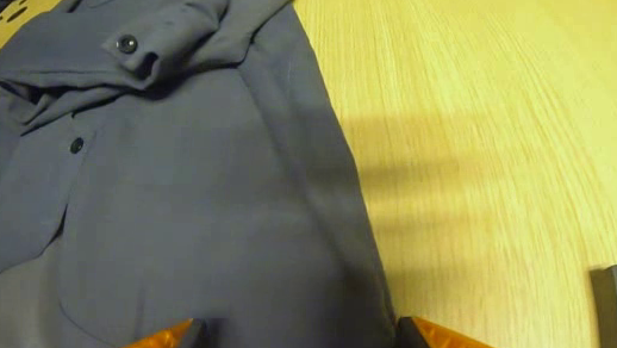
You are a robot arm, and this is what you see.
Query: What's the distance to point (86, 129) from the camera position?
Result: About 26.3 cm from the camera.
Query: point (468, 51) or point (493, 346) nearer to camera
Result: I'd say point (493, 346).
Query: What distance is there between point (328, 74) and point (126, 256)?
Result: Around 18.4 cm.
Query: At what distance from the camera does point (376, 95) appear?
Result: It's roughly 23.3 cm from the lens.
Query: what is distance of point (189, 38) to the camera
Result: Approximately 24.2 cm.
